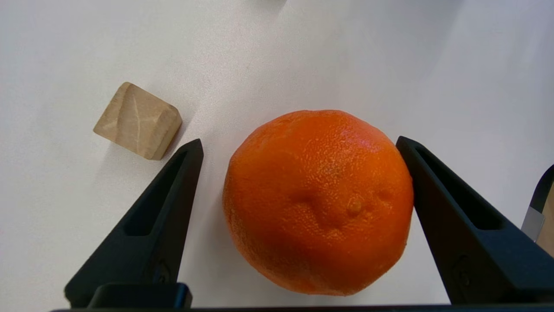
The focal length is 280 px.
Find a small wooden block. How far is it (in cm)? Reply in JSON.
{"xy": [139, 121], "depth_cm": 11.4}
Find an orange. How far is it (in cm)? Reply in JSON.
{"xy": [318, 191], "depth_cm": 7.8}
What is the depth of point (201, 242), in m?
0.144
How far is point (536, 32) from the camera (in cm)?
21.0
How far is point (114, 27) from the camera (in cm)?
13.6
